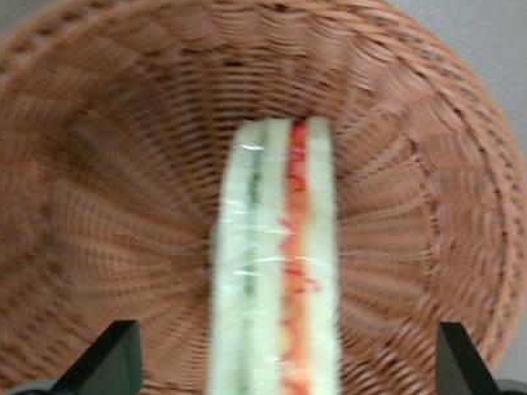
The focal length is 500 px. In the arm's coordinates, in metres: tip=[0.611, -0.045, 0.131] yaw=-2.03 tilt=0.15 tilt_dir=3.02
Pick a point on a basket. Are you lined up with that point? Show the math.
Basket: pixel (66, 148)
Going straight down, the gripper lands at: (294, 259)
Gap right in the image ≈ -0.116 m
Gap up in the image ≈ 0.034 m
Image right, in the arm's axes = (cos(yaw), sin(yaw)) = (cos(-2.03), sin(-2.03)) = (-0.443, -0.896)
Image up, in the arm's axes = (-sin(yaw), cos(yaw)) = (0.896, -0.443)
Move = gap right × image right + gap up × image up = -0.116 × (-0.443, -0.896) + 0.034 × (0.896, -0.443) = (0.082, 0.089) m
Goal = tip + move = (0.611, -0.045) + (0.082, 0.089) = (0.693, 0.044) m
Distance to move = √(0.082² + 0.089²) = 0.121 m
Lined up (within 0.02 m)? 0.121 ≥ 0.02, so no
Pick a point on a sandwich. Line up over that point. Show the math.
Sandwich: pixel (279, 292)
Going straight down, the gripper lands at: (294, 259)
Gap right in the image ≈ -0.006 m
Gap up in the image ≈ -0.010 m
Image right, in the arm's axes = (cos(yaw), sin(yaw)) = (cos(-2.03), sin(-2.03)) = (-0.443, -0.896)
Image up, in the arm's axes = (-sin(yaw), cos(yaw)) = (0.896, -0.443)
Move = gap right × image right + gap up × image up = -0.006 × (-0.443, -0.896) + (-0.010) × (0.896, -0.443) = (-0.006, 0.010) m
Goal = tip + move = (0.611, -0.045) + (-0.006, 0.010) = (0.605, -0.035) m
Distance to move = √((-0.006)² + 0.010²) = 0.012 m
Lined up before the move (within 0.02 m)? 0.012 < 0.02, so yes
